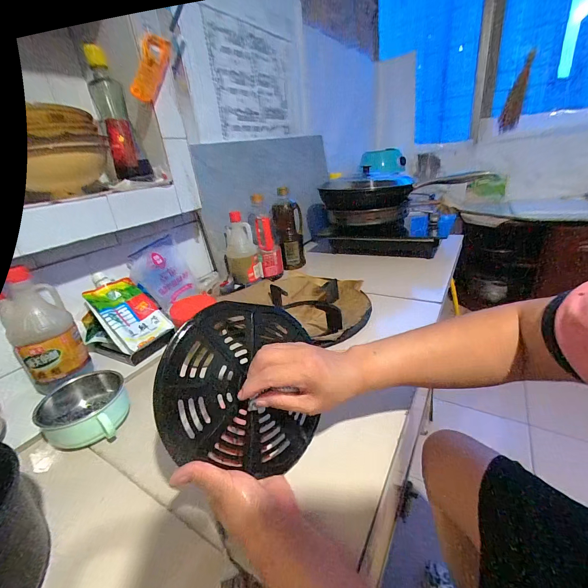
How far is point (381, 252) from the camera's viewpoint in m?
1.007

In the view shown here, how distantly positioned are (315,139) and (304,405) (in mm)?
1291

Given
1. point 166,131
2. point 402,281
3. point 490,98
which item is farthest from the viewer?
point 490,98

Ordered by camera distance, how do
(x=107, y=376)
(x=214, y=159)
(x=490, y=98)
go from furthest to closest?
(x=490, y=98) → (x=214, y=159) → (x=107, y=376)

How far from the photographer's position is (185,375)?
30.8 centimetres

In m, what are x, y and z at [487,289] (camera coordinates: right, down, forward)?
(1.102, -0.026, 1.698)

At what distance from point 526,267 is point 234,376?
5.927 ft

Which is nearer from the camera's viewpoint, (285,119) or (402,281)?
(285,119)

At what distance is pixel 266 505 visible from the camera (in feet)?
0.898

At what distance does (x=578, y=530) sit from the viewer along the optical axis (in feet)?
1.392

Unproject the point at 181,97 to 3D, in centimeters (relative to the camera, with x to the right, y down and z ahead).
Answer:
(-25.9, -45.4, 68.8)

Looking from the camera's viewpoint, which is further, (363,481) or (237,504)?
(363,481)

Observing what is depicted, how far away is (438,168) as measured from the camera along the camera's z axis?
185.3 centimetres

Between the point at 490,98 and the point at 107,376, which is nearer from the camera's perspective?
the point at 107,376

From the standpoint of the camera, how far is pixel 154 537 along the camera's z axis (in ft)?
1.003

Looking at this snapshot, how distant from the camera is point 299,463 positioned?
35.1 cm

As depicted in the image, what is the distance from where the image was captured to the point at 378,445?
0.383 m

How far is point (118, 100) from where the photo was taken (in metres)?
0.561

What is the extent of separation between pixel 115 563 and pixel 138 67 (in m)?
0.725

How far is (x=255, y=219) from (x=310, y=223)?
248 millimetres

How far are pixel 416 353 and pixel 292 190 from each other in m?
0.962

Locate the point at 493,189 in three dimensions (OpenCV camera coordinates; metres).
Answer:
(1.175, -0.618, 1.755)

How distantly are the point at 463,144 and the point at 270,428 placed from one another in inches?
78.79
